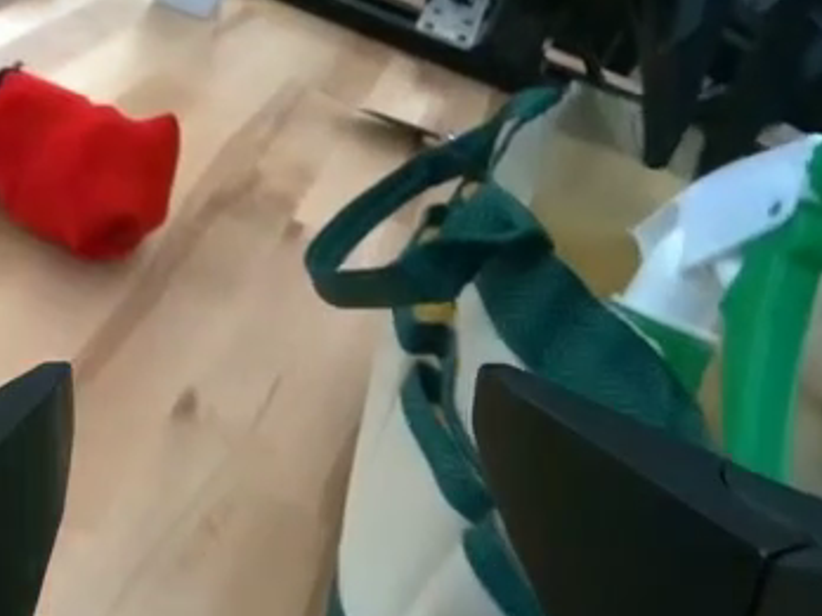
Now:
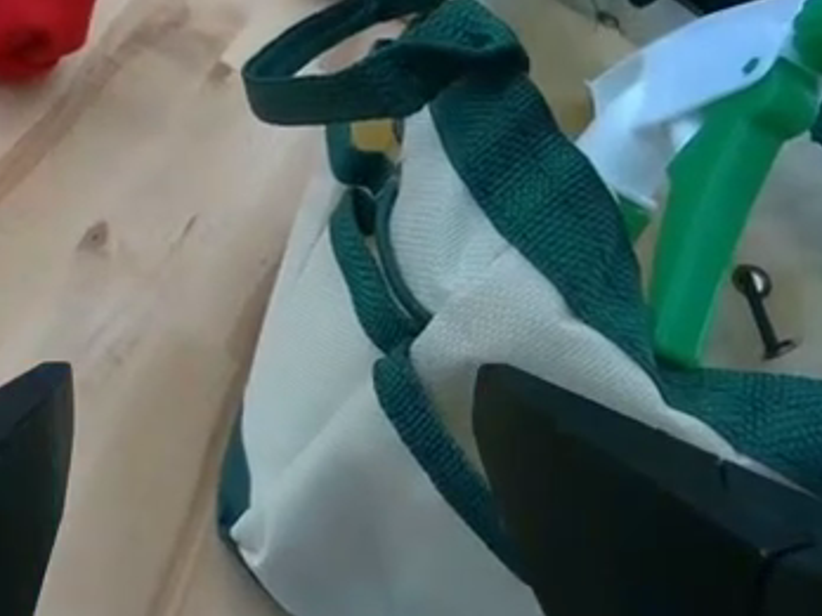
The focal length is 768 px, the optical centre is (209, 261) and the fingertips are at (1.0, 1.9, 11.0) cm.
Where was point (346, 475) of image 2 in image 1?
out of view
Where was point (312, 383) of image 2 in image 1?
[405, 552]
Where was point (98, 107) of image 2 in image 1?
[181, 276]
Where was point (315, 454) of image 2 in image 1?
out of view
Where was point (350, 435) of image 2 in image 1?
[449, 604]
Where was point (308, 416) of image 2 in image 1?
[405, 585]
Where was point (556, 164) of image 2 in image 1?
[597, 328]
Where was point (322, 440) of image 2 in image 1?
[422, 608]
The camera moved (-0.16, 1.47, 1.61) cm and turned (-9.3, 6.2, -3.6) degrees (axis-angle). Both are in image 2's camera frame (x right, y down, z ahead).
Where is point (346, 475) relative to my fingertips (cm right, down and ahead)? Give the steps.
Match in image 1: out of view, so can't triangulate
Estimated depth ≈ 16.3 cm
Right of the camera = (x − centre x) × depth / focal length = (346 − 209) × 16.3 / 768 = 2.9 cm
Down from the camera = (y − centre y) × depth / focal length = (475 − 261) × 16.3 / 768 = 4.5 cm
From the fingertips = (right, down, depth) − fingertips = (2.9, 4.5, 16.3) − (1.0, 1.9, 11.0) = (1.9, 2.6, 5.3) cm
Would closing now pinch that exact spot? no
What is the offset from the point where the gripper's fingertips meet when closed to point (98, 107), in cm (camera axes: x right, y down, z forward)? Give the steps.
Match in image 1: (181, 276)
Lens distortion: small
With the camera's turn undone = (181, 276) rotated by (9.3, -6.2, 3.6) degrees = (99, 146)
Shift in y = 146 − 107 = 39 px
Pixels from centre = 146 − 261 = -115 px
Depth = (focal length × move down − pixels from centre × move ahead) / shift = (768 × 1.47 − (-115) × 1.61) / 39 = (1128.96 − (-185.15)) / 39 = 1314.11 / 39 = 33.7 cm
Right of the camera = (x − centre x) × depth / focal length = (98 − 209) × 33.7 / 768 = -4.9 cm
Down from the camera = (y − centre y) × depth / focal length = (107 − 261) × 33.7 / 768 = -6.8 cm
From the fingertips = (right, down, depth) − fingertips = (-4.9, -6.8, 33.7) − (1.0, 1.9, 11.0) = (-5.9, -8.7, 22.7) cm
Would closing now pinch that exact spot? no
